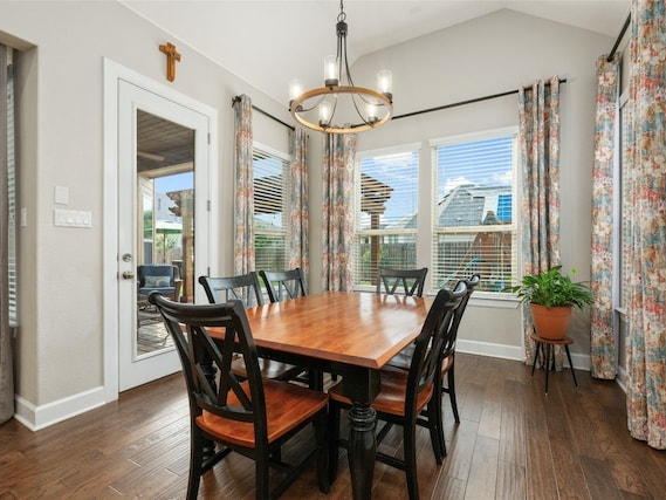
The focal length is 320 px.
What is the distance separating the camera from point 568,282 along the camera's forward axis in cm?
274

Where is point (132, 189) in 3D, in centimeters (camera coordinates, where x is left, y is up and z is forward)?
(161, 49, 269)

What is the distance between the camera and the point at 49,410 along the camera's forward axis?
220 cm

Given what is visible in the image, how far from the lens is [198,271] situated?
3.27m

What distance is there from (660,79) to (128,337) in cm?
400

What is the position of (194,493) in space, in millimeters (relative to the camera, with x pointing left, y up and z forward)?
(574, -1017, 1383)

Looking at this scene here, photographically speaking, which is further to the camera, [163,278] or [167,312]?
[163,278]

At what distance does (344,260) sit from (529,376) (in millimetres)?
2346

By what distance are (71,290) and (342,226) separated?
2.78 meters

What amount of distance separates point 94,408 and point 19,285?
3.25 ft

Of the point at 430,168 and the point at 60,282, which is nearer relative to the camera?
the point at 60,282

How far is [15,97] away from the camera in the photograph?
2290 millimetres

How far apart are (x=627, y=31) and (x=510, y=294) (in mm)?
2449

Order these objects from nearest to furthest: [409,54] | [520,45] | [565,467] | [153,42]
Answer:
[565,467]
[153,42]
[520,45]
[409,54]

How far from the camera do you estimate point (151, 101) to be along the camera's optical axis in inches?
110

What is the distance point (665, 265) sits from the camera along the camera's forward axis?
175 centimetres

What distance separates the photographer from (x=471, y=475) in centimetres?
163

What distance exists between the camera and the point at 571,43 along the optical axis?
307cm

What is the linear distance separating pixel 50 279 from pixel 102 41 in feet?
5.73

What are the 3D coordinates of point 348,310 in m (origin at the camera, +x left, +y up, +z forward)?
(-0.10, -0.39, 2.08)

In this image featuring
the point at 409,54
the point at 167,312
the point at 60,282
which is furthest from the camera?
the point at 409,54

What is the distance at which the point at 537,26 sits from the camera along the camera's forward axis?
3.24 meters

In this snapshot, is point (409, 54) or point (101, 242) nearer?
point (101, 242)
